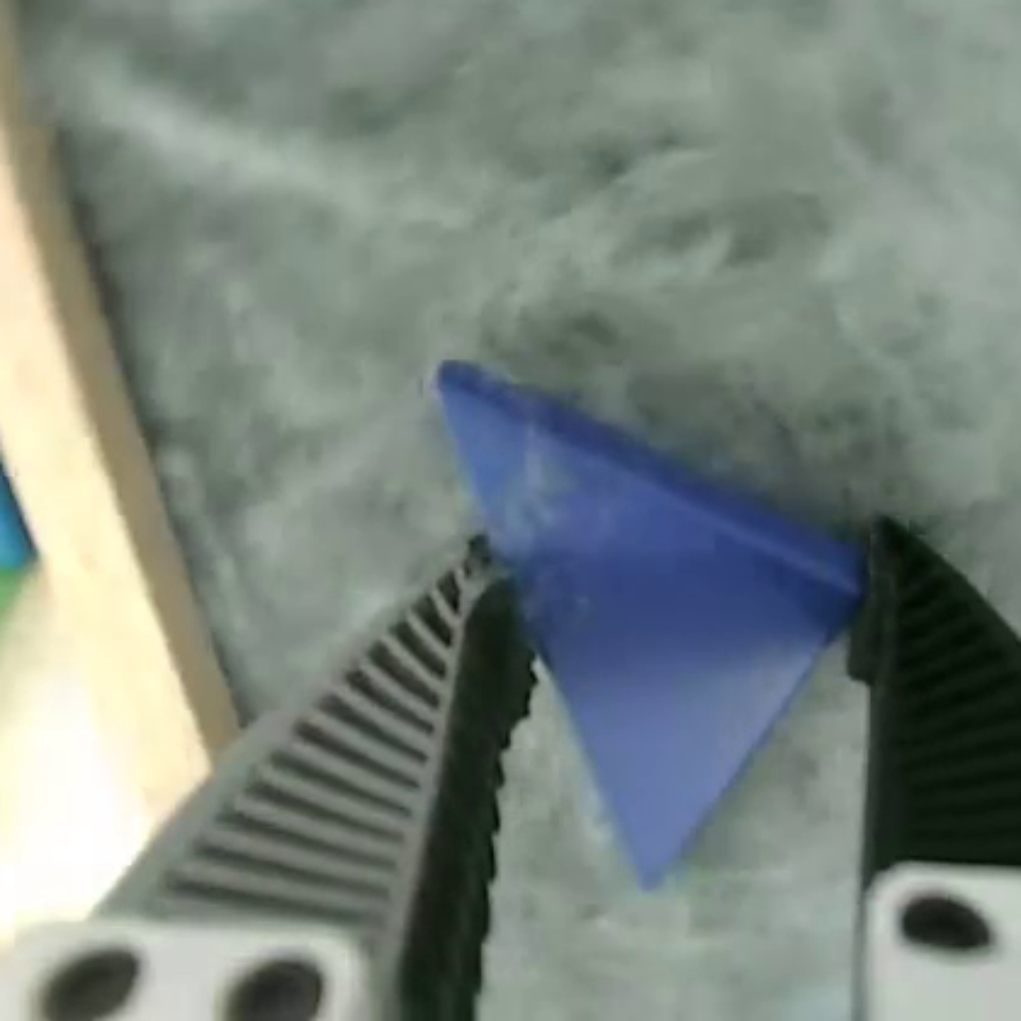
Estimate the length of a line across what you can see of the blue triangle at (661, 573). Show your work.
Physical span: about 3.0 cm
Edges: (530, 630), (792, 517)
Span in the image = sqrt((792 - 530)^2 + (630 - 517)^2) = 285 px
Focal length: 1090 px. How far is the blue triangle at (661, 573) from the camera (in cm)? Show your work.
Depth = focal length * physical span / span in the image = 1090 * 3.0 / 285 = 11.5 cm
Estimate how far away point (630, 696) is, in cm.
12.0
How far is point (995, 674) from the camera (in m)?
0.100
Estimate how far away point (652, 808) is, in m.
0.127
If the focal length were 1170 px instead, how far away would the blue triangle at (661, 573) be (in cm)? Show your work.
Depth = focal length * physical span / span in the image = 1170 * 3.0 / 285 = 12.3 cm
